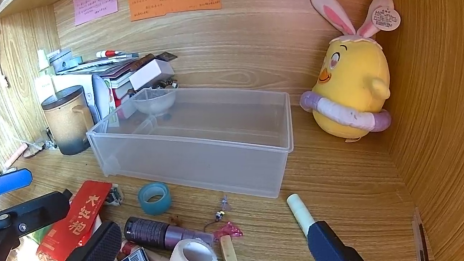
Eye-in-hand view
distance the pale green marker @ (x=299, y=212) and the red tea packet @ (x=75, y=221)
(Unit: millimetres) 248 millimetres.
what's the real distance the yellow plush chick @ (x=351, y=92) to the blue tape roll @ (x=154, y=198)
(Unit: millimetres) 303 millimetres.
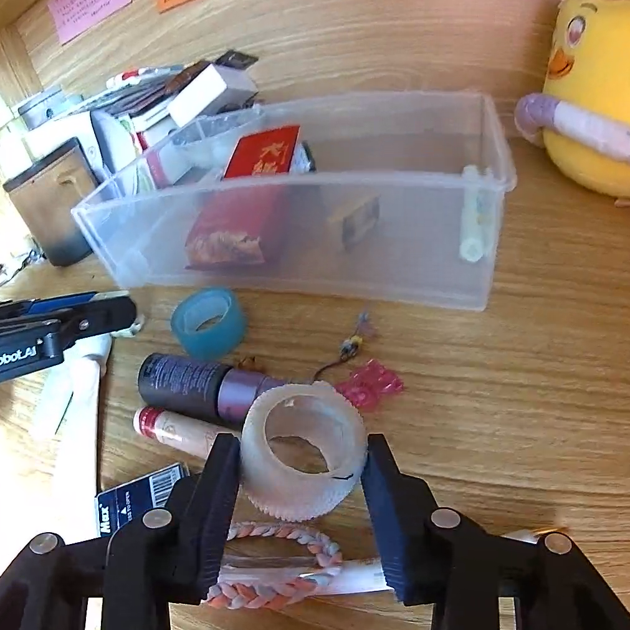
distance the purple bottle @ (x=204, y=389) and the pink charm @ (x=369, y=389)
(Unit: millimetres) 69 millimetres.
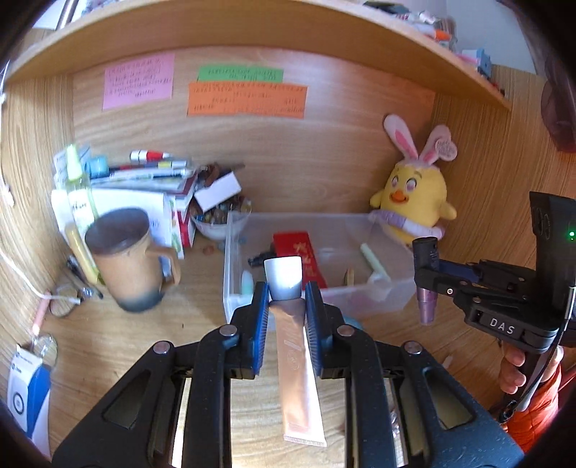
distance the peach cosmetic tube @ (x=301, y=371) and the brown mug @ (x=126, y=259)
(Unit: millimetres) 204 millimetres.
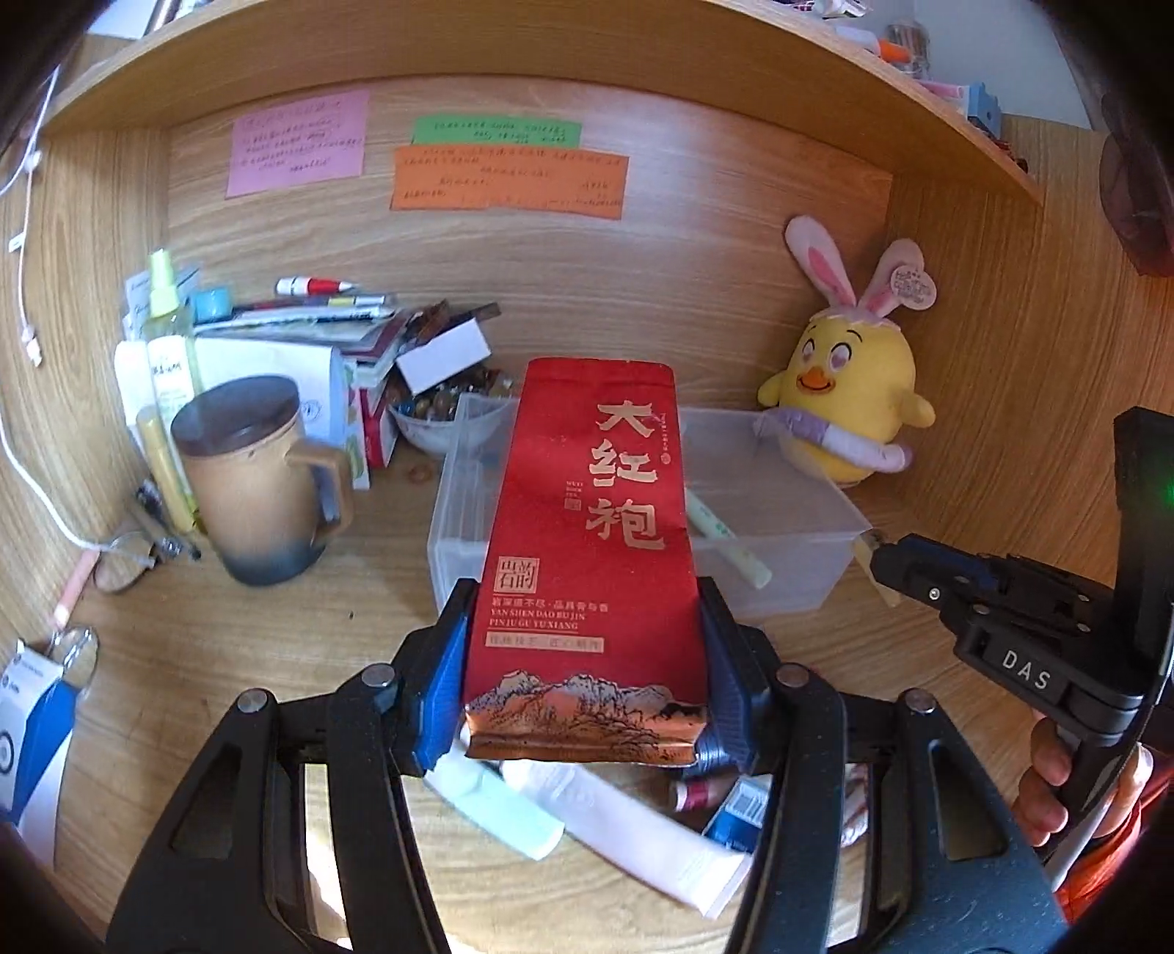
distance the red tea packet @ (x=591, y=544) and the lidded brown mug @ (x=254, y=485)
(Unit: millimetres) 201 millimetres.
